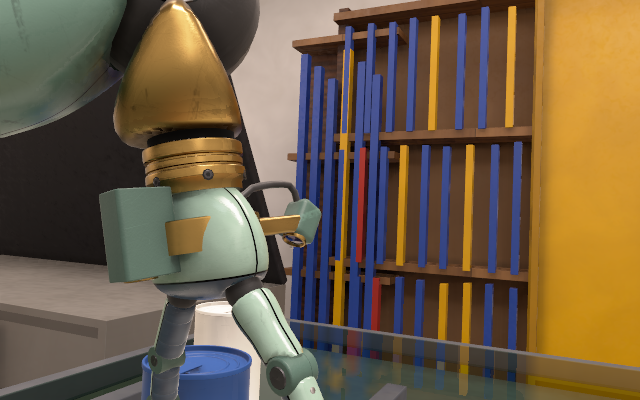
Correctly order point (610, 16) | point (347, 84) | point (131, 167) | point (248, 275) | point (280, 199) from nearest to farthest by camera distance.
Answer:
point (248, 275) < point (131, 167) < point (610, 16) < point (347, 84) < point (280, 199)

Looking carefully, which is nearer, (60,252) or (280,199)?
(60,252)

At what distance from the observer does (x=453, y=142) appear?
2735 millimetres

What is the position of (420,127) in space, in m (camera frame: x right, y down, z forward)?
(0.566, -0.409, 2.854)

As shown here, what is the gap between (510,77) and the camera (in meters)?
2.47

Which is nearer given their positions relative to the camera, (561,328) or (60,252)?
(561,328)

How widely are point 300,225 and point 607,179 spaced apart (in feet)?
7.86

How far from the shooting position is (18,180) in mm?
2387

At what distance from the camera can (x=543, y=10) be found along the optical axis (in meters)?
2.35

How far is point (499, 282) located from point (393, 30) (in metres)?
1.45

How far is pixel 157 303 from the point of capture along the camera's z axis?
1501 mm

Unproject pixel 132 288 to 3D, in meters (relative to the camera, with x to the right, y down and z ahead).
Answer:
(-0.656, 0.310, 1.771)

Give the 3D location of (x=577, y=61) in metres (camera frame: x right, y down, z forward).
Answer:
(1.182, -0.636, 2.324)

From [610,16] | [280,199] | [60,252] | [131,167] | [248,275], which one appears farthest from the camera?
[280,199]

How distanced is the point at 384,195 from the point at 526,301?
0.90m

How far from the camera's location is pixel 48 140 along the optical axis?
7.077 feet

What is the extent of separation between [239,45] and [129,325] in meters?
1.27

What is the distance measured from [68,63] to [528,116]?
2734 mm

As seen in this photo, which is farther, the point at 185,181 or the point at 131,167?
the point at 131,167

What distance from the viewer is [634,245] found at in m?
2.19

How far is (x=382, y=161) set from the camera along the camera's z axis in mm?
2730

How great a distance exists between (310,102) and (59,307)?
2.12 metres

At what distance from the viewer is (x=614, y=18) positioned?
7.444 feet
